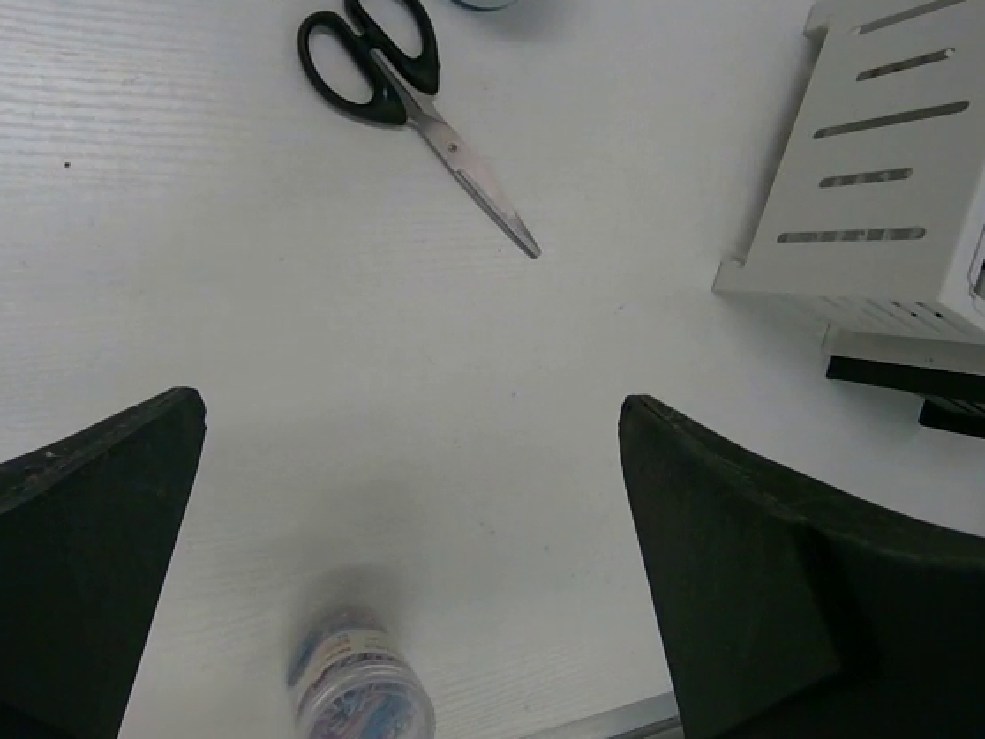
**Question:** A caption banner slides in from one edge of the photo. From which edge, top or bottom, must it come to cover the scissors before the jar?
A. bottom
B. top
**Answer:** B

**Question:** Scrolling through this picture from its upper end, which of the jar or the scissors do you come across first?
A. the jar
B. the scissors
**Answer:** B

